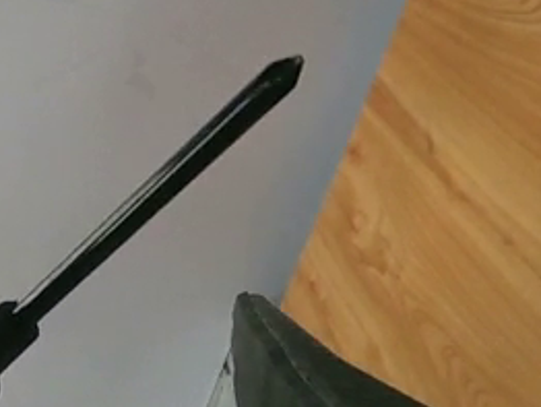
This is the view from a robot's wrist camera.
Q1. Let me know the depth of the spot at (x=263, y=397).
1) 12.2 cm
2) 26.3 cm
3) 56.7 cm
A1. 1) 12.2 cm

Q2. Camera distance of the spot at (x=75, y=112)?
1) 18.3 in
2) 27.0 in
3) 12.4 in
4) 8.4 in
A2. 2) 27.0 in

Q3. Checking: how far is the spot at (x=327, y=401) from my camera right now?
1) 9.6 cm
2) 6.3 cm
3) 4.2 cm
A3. 1) 9.6 cm

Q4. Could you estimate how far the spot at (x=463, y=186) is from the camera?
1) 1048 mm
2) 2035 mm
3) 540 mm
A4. 3) 540 mm

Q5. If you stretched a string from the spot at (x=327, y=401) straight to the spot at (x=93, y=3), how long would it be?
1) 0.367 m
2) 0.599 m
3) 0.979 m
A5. 2) 0.599 m

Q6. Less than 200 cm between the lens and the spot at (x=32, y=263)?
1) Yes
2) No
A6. 1) Yes

